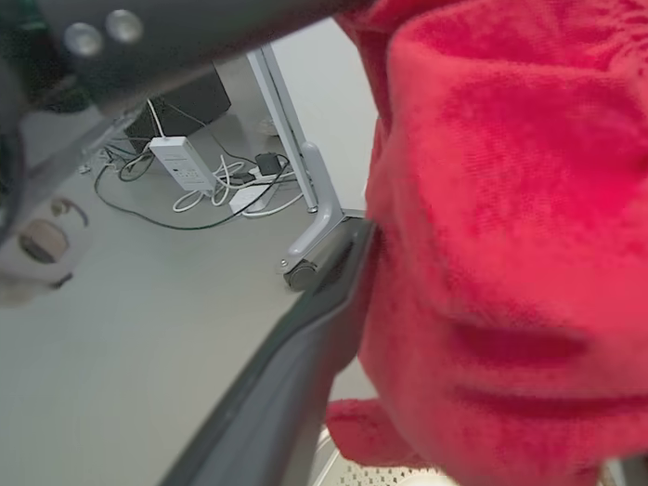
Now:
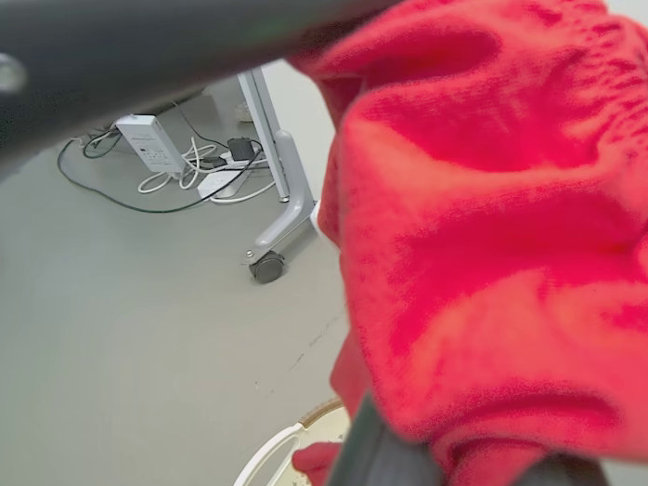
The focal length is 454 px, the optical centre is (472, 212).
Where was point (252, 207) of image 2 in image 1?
[283, 219]
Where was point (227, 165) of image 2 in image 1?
[256, 180]
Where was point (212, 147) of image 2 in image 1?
[240, 164]
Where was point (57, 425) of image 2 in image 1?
[111, 434]
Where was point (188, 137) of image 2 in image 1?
[218, 155]
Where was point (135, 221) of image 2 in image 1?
[172, 239]
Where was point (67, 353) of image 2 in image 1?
[116, 366]
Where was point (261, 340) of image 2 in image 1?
hidden
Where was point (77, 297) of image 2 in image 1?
[122, 313]
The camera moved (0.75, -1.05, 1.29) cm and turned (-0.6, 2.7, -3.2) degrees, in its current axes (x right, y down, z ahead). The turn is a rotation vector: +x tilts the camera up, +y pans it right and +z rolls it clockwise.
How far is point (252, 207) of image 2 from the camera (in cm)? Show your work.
In image 1: (283, 219)
Lens distortion: small
With the camera's turn undone = (283, 219) rotated by (0.6, -2.7, 3.2) degrees = (257, 203)
Shift in x = 257 − 252 = 5 px, too small to triangulate
Estimated depth ≈ 113.4 cm
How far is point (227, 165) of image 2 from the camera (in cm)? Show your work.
In image 1: (256, 180)
Lens distortion: small
With the camera's turn undone = (256, 180) rotated by (0.6, -2.7, 3.2) degrees = (231, 161)
Shift in x = 231 − 227 = 4 px, too small to triangulate
Estimated depth ≈ 128.9 cm
